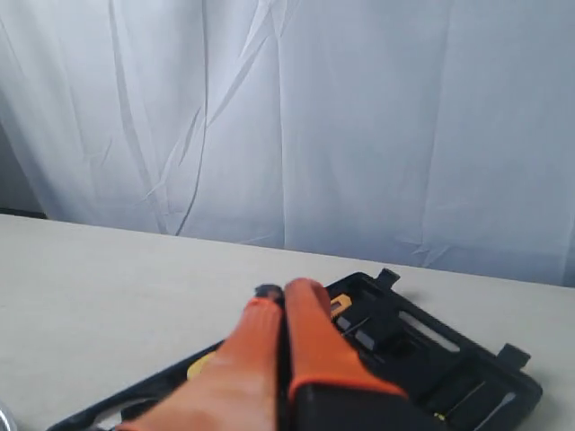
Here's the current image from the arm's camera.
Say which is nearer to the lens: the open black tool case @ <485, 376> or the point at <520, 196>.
the open black tool case @ <485, 376>
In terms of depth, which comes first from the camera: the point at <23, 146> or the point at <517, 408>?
the point at <517, 408>
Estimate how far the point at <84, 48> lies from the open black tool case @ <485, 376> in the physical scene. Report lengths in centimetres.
78.0 cm
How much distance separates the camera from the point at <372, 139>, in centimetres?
69.6 cm
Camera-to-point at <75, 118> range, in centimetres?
84.7 cm
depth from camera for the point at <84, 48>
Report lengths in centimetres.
77.2 cm
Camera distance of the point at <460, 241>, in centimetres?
72.4 cm
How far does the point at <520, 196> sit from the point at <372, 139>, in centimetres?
23.3 cm
